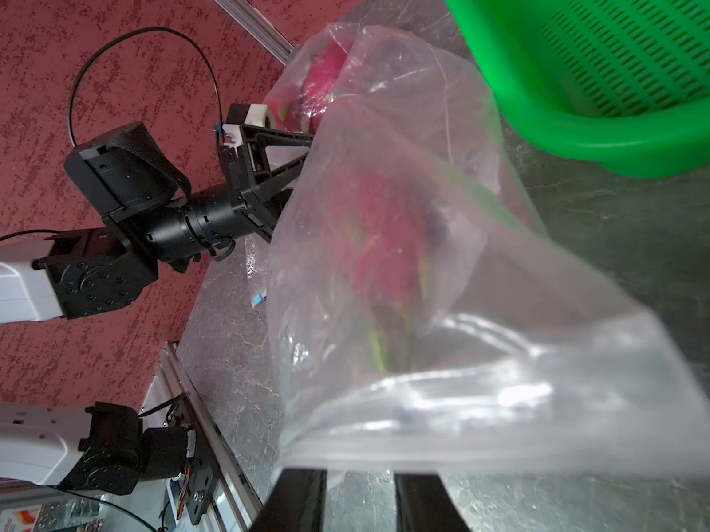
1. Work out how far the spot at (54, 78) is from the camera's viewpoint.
52.0 cm.
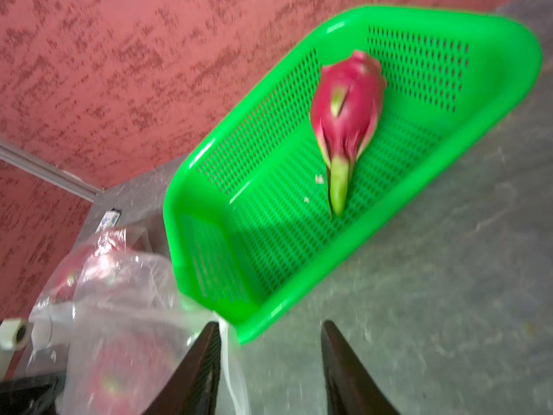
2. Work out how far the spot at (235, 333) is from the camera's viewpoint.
19.5 cm.
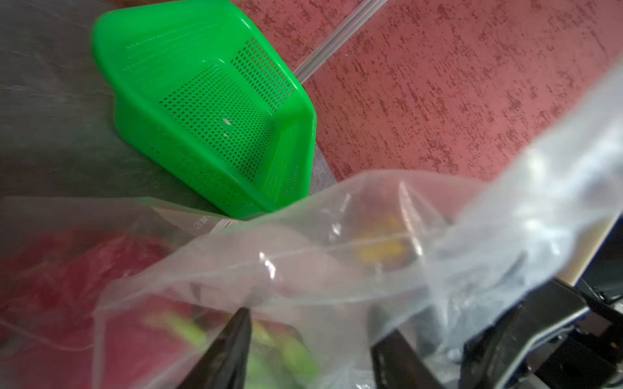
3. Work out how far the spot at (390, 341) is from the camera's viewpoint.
7.3 cm.
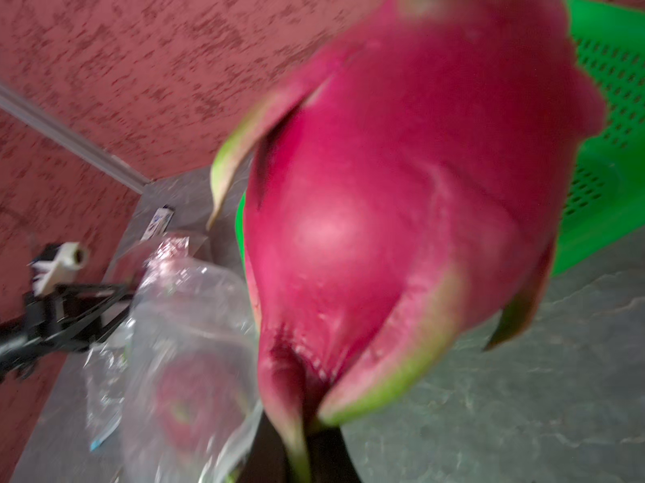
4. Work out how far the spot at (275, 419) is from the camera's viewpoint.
6.4 cm.
